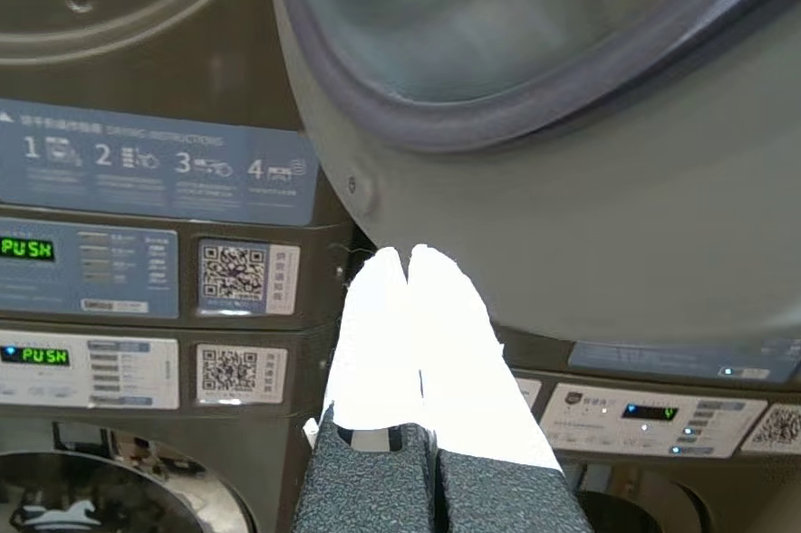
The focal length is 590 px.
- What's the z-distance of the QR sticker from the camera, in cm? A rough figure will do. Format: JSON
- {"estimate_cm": 61}
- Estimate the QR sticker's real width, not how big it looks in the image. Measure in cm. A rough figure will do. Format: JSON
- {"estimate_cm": 10}
